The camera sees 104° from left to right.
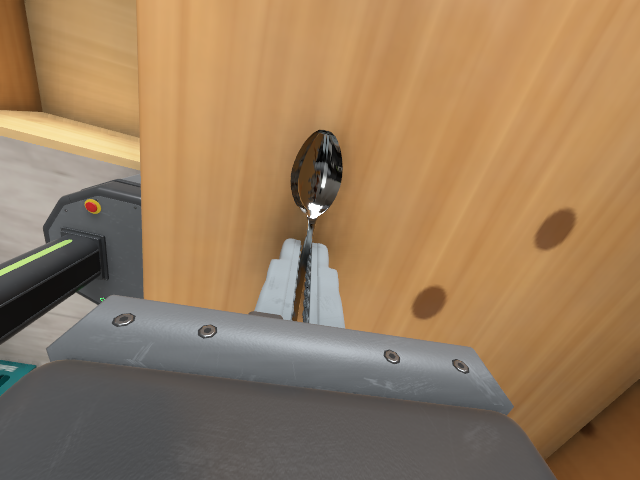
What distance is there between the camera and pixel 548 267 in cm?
18.5

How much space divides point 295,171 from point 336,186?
0.98 inches

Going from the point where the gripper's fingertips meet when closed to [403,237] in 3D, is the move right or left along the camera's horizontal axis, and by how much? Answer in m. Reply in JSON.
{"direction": "right", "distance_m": 0.068}

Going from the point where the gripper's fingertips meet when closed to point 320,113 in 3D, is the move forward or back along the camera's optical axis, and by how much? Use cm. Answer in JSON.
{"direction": "back", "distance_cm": 2.2}

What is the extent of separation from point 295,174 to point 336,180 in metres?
0.024

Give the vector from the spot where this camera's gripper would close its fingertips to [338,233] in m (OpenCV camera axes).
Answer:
(0.023, -0.014, 0.008)

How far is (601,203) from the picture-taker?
0.541ft

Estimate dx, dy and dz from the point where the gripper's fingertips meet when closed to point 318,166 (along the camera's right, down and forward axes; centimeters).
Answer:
(1.0, -5.1, -2.3)

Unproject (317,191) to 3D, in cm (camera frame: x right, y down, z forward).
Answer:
(-0.1, -2.8, 14.6)

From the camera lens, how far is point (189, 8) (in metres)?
0.122

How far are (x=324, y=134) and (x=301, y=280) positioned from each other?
0.089 m

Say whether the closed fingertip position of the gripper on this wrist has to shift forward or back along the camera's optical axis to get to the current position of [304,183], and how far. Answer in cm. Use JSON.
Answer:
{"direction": "back", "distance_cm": 2.1}

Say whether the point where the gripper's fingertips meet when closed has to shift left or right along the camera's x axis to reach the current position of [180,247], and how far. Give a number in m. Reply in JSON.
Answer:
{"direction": "left", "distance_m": 0.087}

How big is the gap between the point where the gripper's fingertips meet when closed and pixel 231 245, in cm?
5.3

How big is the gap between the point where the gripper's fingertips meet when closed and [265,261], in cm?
3.4

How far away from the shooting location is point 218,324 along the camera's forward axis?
0.224 feet

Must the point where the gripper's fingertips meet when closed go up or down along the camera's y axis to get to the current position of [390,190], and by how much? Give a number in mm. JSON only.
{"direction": "up", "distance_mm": 41}

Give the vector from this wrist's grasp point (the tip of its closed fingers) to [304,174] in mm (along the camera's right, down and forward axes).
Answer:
(2, -46, -24)

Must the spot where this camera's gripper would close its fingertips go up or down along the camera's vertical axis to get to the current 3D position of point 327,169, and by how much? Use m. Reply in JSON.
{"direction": "up", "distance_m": 0.049}

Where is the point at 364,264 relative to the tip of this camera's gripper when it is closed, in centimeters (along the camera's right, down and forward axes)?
(4.3, 0.8, 1.9)
